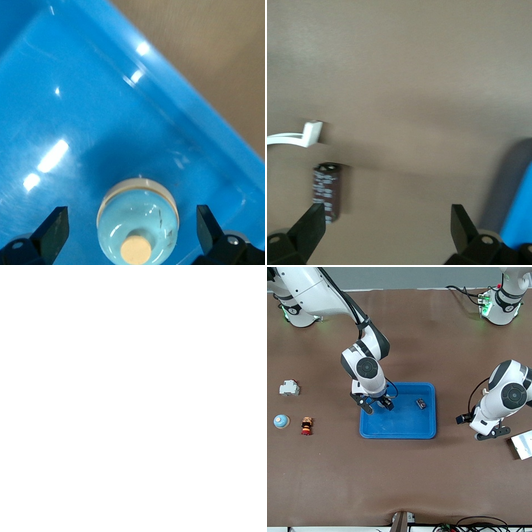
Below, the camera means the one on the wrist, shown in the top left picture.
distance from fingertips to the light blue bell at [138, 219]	2 centimeters.
